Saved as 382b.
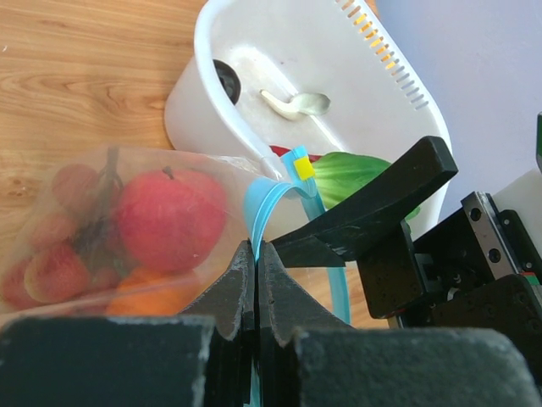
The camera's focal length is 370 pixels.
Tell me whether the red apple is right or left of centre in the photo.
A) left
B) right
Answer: A
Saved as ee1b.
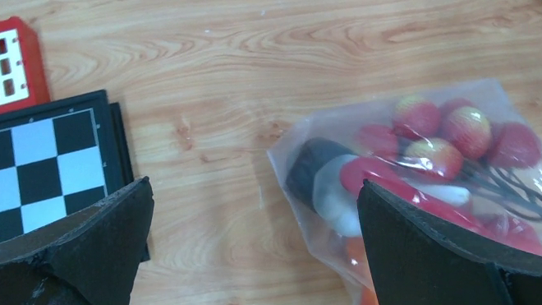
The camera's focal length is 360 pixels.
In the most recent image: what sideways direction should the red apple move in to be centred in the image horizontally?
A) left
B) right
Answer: A
